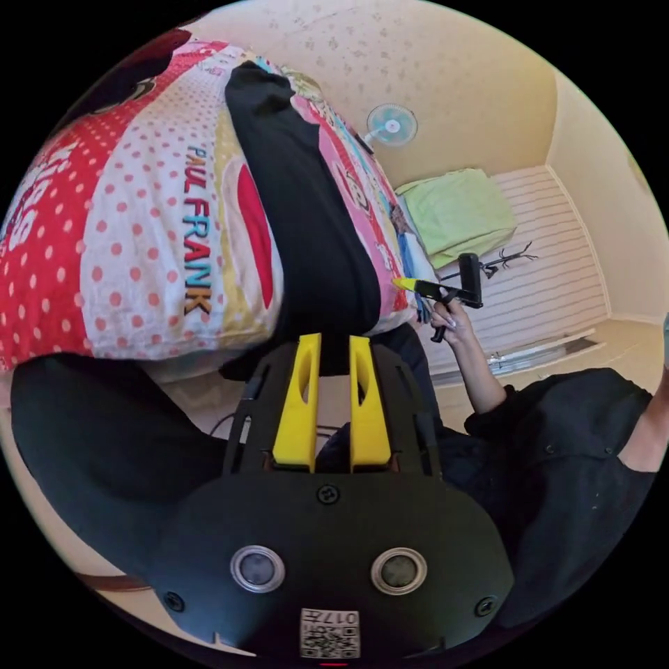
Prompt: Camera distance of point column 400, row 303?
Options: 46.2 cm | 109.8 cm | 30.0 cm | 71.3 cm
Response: 46.2 cm

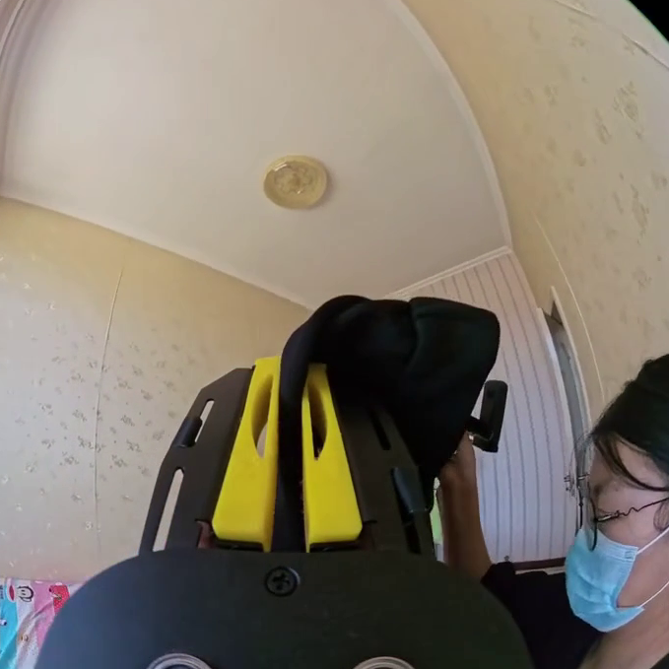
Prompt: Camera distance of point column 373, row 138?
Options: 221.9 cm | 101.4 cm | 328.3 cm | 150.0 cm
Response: 150.0 cm

